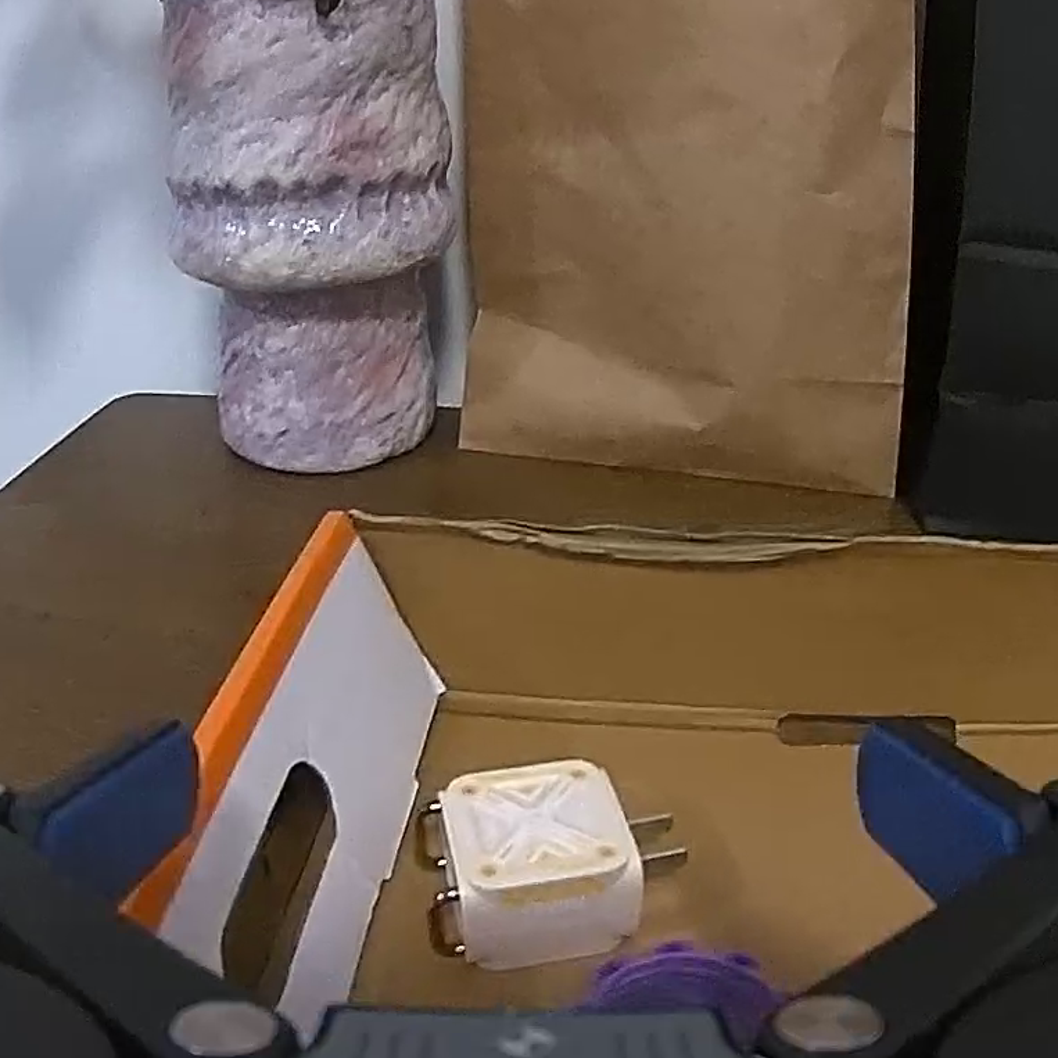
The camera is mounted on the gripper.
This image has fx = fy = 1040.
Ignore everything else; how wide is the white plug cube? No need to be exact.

About 4 cm.

